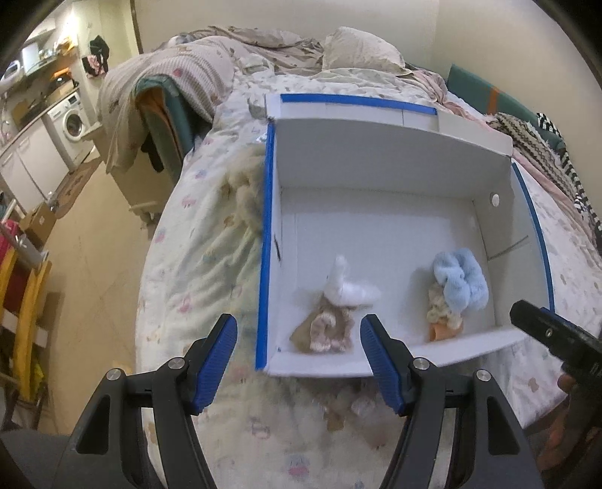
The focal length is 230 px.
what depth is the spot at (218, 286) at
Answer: about 27.8 centimetres
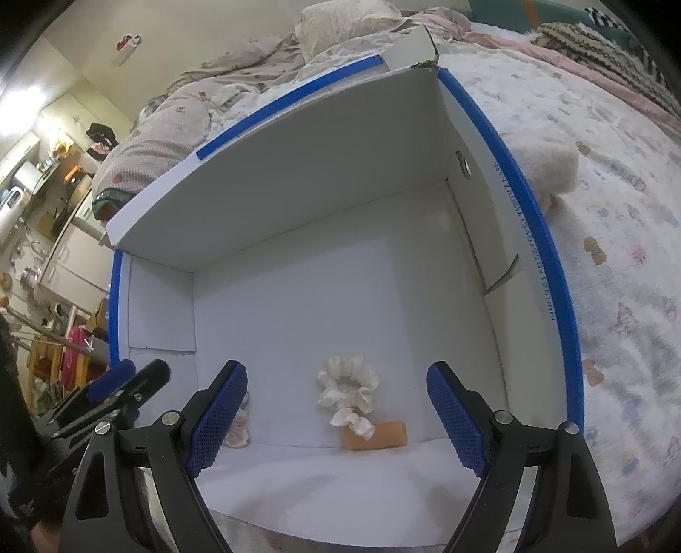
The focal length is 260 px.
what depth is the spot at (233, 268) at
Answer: about 28.0 centimetres
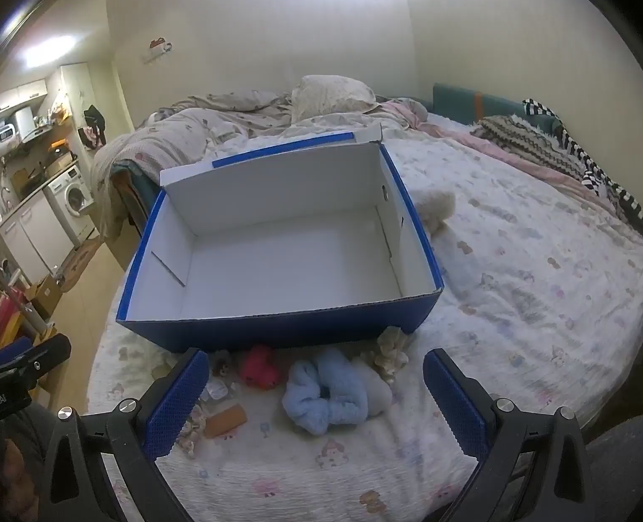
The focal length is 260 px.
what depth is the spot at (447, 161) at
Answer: about 68.1 centimetres
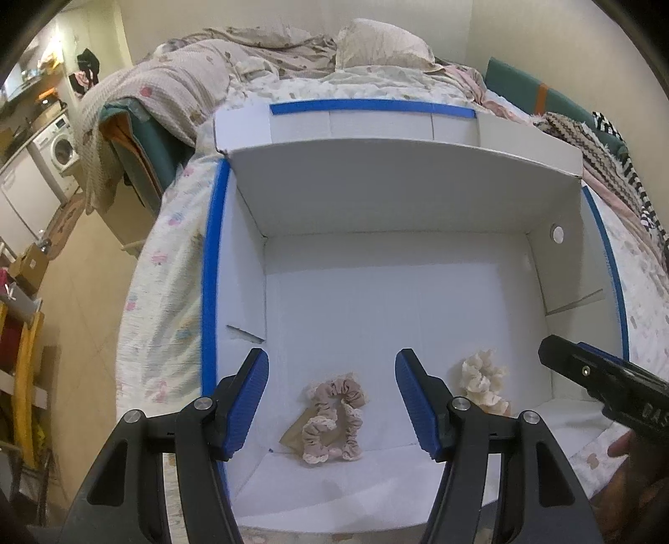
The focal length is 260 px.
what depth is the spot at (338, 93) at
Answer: about 57.9 centimetres
